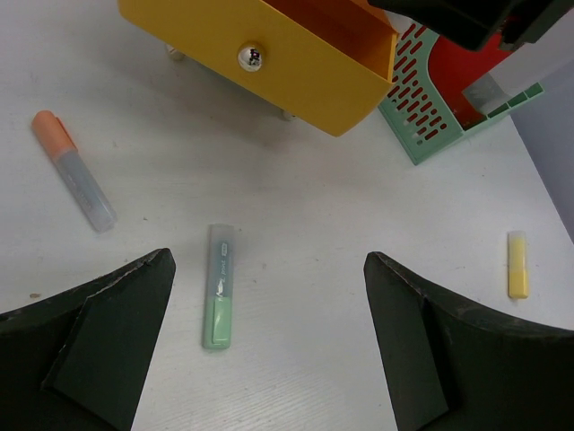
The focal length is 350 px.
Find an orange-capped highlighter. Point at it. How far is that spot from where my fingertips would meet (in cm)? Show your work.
Where the fingertips would meet: pixel (267, 258), depth ≈ 14.9 cm
Orange-capped highlighter: pixel (50, 132), depth ≈ 30.3 cm
Forward = object depth − fingertip depth = 30.3 − 14.9 = 15.4 cm
Right of the fingertips ≈ -19.4 cm
Down from the fingertips ≈ -9.2 cm
Straight-line distance = √(forward² + right² + down²) = √(15.4² + (-19.4)² + (-9.2)²) = 26.4 cm
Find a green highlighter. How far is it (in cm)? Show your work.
Pixel: (220, 277)
Edges: (216, 348), (222, 224)
Span in the image = √((222 − 216)² + (348 − 224)²) = 124 px
True span ≈ 11.8 cm
Distance = focal length × true span ÷ span in the image = 350 × 11.8 ÷ 124 = 33.3 cm
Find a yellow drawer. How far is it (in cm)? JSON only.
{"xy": [326, 71], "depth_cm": 28.1}
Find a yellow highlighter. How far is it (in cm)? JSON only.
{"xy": [518, 291], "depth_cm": 51.8}
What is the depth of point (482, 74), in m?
0.47
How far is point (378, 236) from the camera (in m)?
0.45
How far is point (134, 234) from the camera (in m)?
0.32
